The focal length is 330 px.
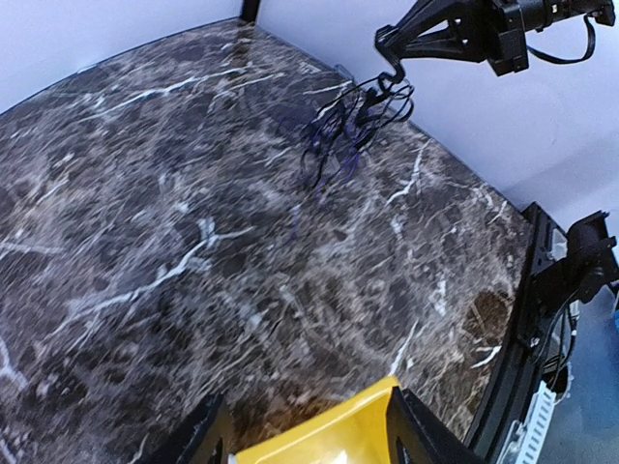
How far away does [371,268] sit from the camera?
13.64 inches

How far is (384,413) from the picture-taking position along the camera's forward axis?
0.701 feet

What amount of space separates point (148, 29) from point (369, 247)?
1.770ft

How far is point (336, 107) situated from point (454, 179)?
21.4 cm

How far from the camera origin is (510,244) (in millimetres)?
436

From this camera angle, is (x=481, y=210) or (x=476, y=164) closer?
(x=481, y=210)

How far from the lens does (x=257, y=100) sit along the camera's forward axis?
449 millimetres

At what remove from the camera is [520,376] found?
318mm

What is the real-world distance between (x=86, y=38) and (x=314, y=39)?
1.437 ft

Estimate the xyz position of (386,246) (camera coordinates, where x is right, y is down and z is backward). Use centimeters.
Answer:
(9.6, 1.4, -36.8)

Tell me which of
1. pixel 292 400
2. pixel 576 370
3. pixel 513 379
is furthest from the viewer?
pixel 576 370

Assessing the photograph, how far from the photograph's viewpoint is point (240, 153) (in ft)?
1.26

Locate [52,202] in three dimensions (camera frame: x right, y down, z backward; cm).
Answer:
(-26.5, -3.3, -28.4)

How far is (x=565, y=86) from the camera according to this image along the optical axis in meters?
0.37

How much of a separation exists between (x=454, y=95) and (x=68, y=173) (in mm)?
597

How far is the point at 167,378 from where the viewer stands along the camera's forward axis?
0.24m

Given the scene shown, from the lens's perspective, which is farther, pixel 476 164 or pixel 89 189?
pixel 476 164
